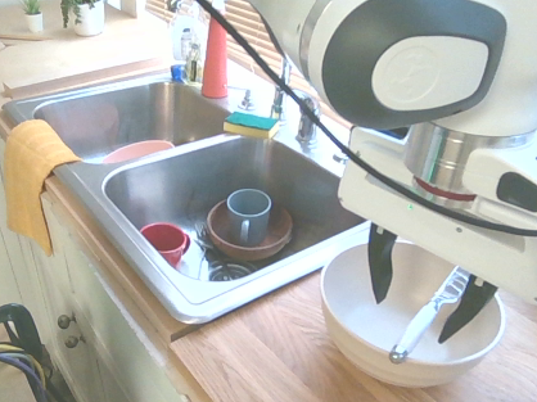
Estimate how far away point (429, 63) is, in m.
0.294
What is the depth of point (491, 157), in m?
0.347
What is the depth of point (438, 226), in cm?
42.2
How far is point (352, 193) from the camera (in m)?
0.481
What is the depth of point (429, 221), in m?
0.427
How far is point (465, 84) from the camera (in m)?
0.303
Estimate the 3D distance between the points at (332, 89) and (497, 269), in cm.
20.8
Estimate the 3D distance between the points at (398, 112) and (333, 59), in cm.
5.2
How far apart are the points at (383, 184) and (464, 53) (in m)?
0.170
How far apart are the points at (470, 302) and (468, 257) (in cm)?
4.9
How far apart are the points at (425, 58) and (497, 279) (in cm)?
21.0
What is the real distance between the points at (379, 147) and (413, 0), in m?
0.170
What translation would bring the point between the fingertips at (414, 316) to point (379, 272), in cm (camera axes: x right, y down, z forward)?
-3.5, -4.4, -0.2
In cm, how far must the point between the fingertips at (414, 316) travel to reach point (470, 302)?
7.7
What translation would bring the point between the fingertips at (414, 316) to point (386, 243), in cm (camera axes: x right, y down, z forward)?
-3.6, -7.4, -2.3
